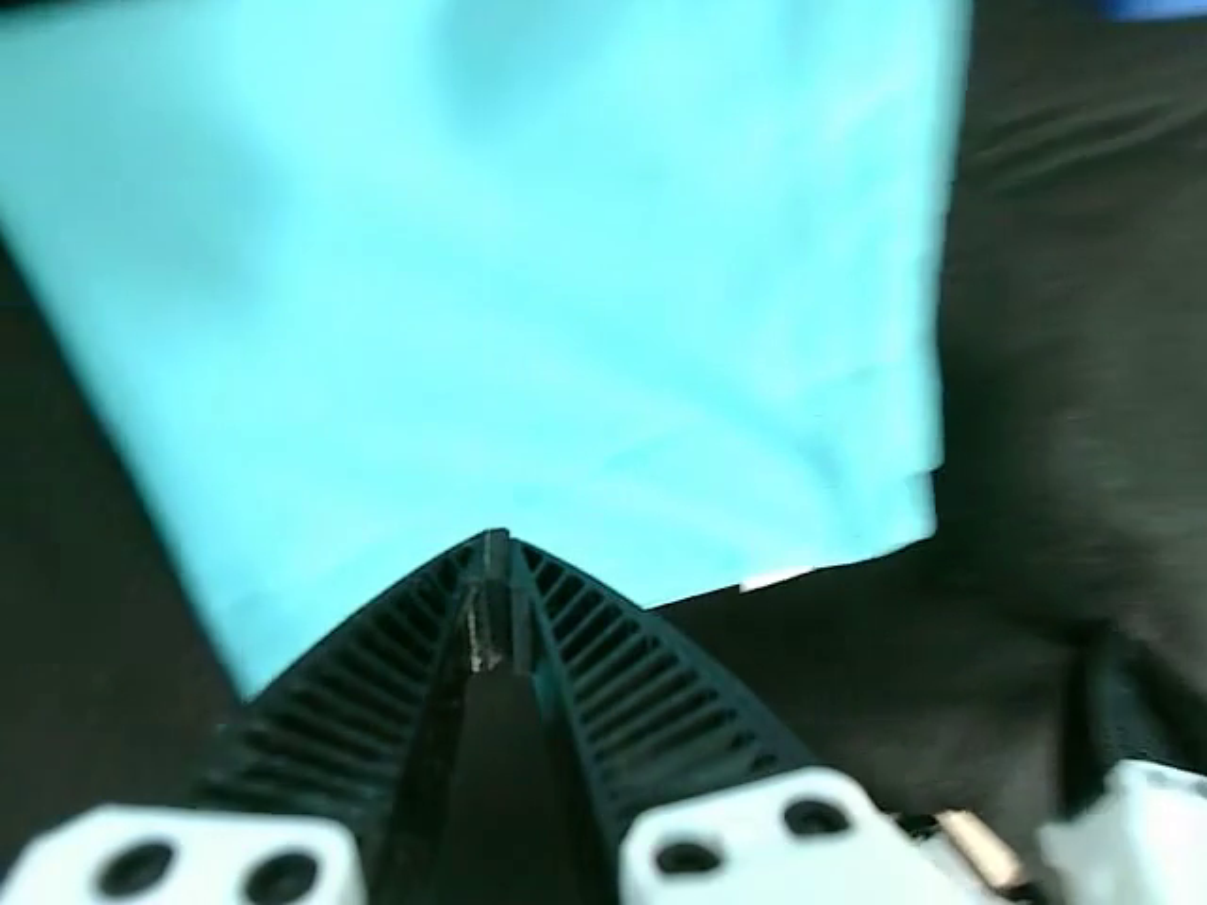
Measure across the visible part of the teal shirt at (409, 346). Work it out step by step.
Real span: about 19.7 cm
Opposite edges: (66, 346), (932, 346)
Span in pixels = 932 - 66 = 866 px
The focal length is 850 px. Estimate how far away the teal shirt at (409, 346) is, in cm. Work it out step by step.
Depth = focal length * real span / span in pixels = 850 * 19.7 / 866 = 19.3 cm
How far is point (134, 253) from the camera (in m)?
0.187
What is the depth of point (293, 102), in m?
0.177
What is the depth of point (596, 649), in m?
0.102
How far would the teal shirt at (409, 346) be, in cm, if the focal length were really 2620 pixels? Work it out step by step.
Depth = focal length * real span / span in pixels = 2620 * 19.7 / 866 = 59.6 cm
